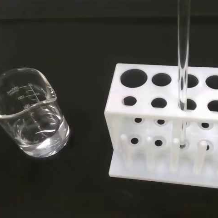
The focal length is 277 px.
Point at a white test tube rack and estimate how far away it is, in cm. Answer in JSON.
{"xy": [201, 132], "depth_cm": 35.1}
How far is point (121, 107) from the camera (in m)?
0.28
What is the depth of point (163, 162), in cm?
32.9
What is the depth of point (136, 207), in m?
0.30
